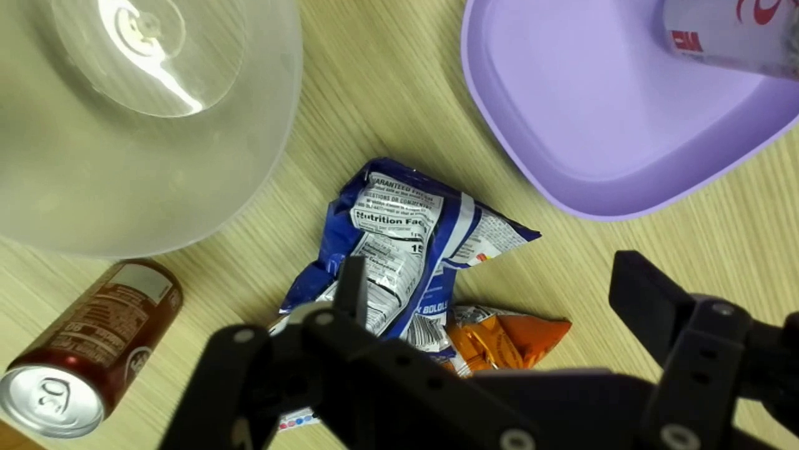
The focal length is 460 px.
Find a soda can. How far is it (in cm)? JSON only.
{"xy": [67, 379], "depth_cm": 23.6}
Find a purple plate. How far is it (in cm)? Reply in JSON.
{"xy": [625, 122], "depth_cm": 28.6}
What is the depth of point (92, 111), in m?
0.27
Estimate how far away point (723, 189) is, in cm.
31.0
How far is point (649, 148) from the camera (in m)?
0.29
